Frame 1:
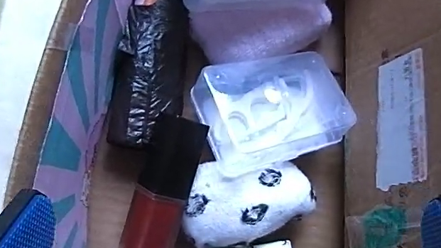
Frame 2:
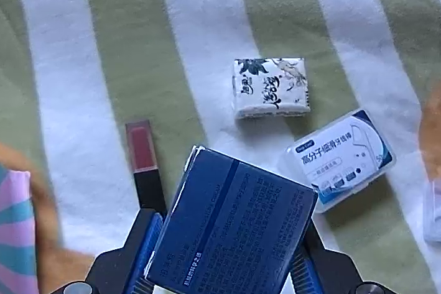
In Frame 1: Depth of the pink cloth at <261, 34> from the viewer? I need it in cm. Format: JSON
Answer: {"answer_cm": 24.5}
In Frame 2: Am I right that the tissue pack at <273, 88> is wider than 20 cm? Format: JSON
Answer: {"answer": false}
